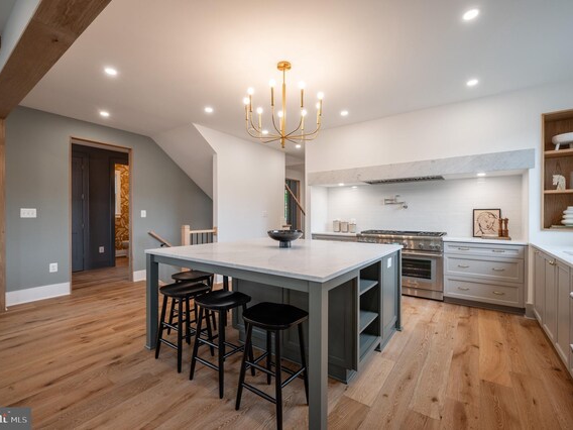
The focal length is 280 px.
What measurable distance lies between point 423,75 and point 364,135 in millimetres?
1553

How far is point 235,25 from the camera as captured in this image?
216 centimetres

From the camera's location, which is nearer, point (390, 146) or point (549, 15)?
point (549, 15)

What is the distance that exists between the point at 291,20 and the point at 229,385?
2715mm

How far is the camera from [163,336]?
274cm

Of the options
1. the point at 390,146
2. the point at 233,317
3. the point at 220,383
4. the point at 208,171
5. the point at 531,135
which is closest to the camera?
the point at 220,383

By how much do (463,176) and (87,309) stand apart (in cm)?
526

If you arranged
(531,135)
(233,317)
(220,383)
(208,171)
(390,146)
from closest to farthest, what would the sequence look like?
(220,383) → (233,317) → (531,135) → (390,146) → (208,171)

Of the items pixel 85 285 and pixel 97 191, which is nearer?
pixel 85 285

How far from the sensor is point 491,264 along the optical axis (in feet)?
11.2

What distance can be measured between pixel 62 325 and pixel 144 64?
114 inches

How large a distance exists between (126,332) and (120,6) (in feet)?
9.33

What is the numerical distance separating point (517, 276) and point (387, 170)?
6.70ft

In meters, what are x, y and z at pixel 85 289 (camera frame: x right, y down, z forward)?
(-3.27, 1.20, 4.50)

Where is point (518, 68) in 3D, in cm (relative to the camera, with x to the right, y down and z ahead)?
(236, -150, 286)

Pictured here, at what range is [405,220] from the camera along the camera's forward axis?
4.53m

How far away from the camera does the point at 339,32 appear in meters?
2.26

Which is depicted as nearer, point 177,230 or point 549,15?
point 549,15

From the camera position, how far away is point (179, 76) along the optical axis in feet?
9.74

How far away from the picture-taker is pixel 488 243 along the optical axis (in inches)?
135

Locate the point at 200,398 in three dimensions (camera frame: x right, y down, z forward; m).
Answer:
(-0.57, 1.21, 1.83)

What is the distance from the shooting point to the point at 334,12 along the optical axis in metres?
2.03

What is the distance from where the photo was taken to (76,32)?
179cm
